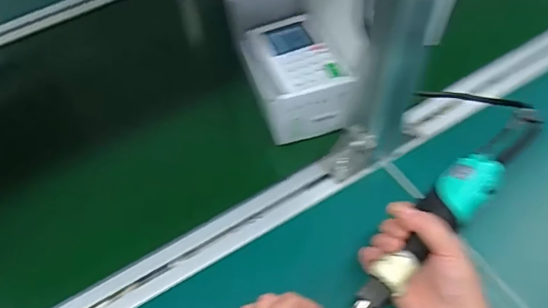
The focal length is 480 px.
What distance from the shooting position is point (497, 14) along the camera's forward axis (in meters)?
0.782

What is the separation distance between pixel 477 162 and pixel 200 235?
10.69 inches

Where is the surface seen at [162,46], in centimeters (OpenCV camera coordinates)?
(-18.9, -17.8, 84.5)

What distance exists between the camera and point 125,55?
0.825m

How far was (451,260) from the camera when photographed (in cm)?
38.3

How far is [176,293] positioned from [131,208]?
23.2 cm

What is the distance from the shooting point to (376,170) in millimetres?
517

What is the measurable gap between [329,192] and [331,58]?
0.145 meters

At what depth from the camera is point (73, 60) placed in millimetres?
781

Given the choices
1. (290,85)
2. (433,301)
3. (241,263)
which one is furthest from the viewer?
(290,85)

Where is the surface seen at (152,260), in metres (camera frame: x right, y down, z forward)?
(-0.120, 0.107, 0.467)

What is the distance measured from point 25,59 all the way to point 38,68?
2.3 centimetres

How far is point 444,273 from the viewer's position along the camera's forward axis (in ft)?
1.260

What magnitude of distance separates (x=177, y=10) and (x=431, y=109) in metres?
0.467

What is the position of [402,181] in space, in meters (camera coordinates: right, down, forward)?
(0.137, 0.031, 0.513)

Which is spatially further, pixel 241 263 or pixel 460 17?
pixel 460 17

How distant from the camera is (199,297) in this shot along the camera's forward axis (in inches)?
17.79

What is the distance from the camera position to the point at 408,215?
1.344 ft

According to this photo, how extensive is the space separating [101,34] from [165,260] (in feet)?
1.539

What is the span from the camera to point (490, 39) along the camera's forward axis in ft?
2.519

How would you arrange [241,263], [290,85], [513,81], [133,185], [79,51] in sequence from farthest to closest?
[79,51] > [133,185] > [513,81] > [290,85] > [241,263]

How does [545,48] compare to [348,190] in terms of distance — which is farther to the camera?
[545,48]

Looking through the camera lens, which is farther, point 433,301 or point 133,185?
point 133,185
